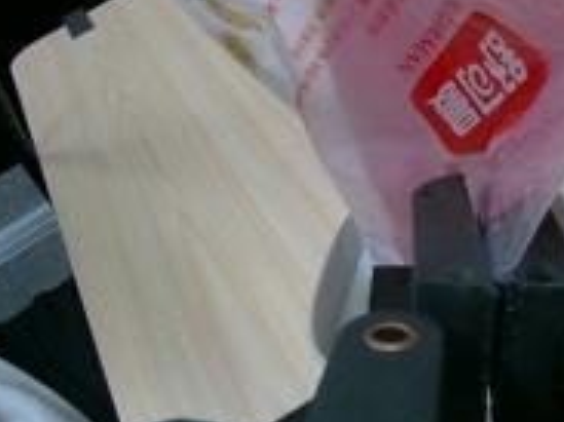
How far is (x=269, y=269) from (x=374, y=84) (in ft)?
0.779

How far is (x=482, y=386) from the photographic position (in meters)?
0.077

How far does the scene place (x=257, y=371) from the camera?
0.317m

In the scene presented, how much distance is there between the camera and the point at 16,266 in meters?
1.459

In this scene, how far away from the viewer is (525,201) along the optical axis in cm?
8.9

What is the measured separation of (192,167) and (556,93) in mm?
353

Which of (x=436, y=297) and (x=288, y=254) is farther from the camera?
(x=288, y=254)

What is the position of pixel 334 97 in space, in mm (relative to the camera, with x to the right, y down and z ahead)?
(10, -22, 128)

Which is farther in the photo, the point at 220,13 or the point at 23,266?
the point at 23,266

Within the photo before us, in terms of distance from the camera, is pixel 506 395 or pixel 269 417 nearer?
pixel 506 395

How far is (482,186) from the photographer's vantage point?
107mm

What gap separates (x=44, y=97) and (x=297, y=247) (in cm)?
30.1

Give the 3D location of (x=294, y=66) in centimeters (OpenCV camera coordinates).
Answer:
(0.3, -2.8, 13.2)

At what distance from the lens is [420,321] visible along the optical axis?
0.072 m

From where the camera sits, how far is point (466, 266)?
0.079 m

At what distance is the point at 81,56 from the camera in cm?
58.1

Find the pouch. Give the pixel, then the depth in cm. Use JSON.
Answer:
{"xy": [426, 4], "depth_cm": 10.7}

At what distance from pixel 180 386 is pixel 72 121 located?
0.864 ft
